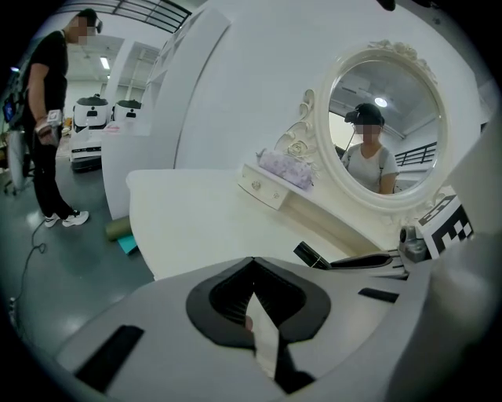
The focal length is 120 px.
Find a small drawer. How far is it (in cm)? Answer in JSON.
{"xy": [263, 189], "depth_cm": 34.2}
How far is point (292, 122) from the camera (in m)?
0.362
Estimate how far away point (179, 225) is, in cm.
16.6
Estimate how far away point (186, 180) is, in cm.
28.8
